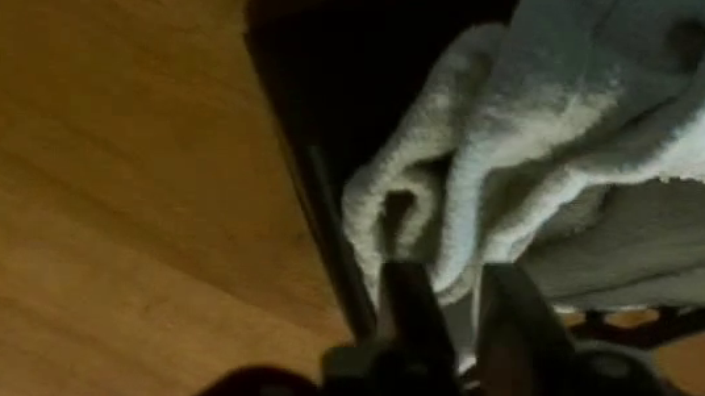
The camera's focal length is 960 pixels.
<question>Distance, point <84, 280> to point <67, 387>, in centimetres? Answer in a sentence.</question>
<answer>The segment joining point <84, 280> and point <67, 387> has a length of 4.5cm.</answer>
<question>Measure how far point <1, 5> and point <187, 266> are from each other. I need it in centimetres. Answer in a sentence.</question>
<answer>Measured in 3D, the distance from point <1, 5> to point <187, 266> is 11.3cm.</answer>
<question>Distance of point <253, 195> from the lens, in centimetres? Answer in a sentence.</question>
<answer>The depth of point <253, 195> is 34.9cm.</answer>
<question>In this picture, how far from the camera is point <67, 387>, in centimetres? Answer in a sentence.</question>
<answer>Measured from the camera, point <67, 387> is 36.2cm away.</answer>
